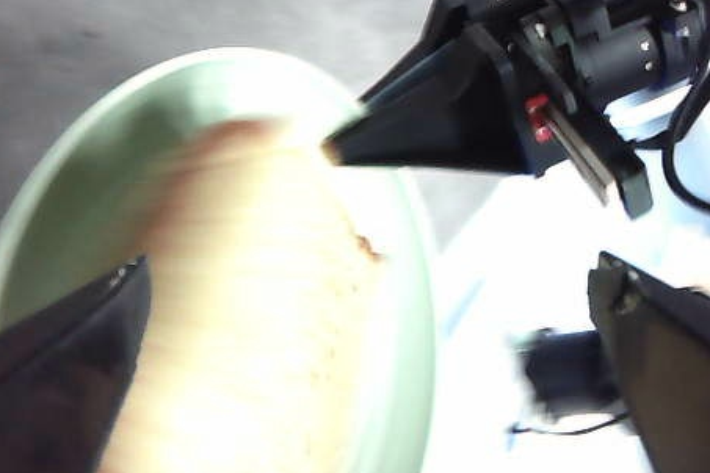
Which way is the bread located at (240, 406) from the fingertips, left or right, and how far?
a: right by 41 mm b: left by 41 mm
b
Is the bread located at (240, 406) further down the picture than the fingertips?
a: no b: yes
b
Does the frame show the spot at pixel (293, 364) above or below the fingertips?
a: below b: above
a
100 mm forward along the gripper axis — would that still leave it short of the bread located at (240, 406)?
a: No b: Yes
a
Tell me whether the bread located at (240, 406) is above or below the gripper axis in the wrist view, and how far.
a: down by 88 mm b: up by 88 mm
a
